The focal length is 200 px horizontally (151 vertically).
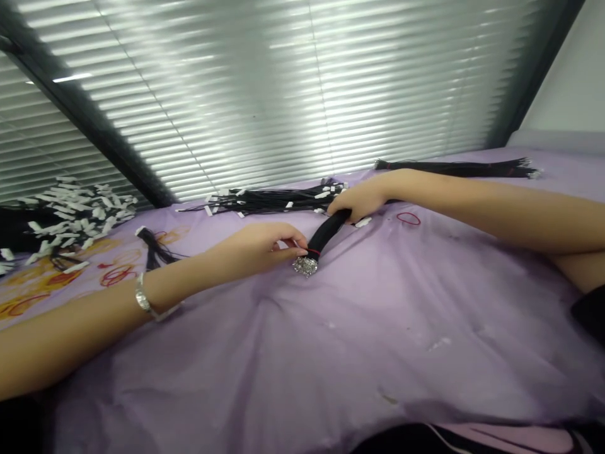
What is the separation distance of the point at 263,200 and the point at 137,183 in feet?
1.22

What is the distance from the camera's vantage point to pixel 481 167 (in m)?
0.43

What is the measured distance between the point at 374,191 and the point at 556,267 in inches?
8.09

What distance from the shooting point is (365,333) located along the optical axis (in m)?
0.17

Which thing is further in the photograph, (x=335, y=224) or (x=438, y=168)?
(x=438, y=168)

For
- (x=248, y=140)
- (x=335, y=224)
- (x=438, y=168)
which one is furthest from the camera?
(x=248, y=140)

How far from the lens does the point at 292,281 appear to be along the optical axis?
24.0 centimetres

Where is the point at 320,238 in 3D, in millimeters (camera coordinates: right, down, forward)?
(25, 22, 277)

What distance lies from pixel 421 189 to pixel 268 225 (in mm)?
179

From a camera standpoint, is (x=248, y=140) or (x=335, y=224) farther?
(x=248, y=140)

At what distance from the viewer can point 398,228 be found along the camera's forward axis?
0.949 feet

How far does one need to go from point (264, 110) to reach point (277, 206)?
0.33m

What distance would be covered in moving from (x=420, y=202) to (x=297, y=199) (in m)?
0.27

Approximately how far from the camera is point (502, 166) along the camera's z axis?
39.8 cm

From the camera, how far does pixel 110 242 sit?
1.443 ft

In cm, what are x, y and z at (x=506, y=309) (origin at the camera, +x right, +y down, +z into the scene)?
(17.3, 9.3, 16.2)

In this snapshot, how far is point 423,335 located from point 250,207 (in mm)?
430

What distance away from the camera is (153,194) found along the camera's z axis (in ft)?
1.93

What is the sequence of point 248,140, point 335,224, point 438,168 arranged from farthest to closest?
point 248,140 → point 438,168 → point 335,224

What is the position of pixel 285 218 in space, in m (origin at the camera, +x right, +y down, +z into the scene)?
(-0.031, -0.022, 0.380)

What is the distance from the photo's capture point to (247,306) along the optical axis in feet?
0.72

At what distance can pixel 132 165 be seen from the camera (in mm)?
532
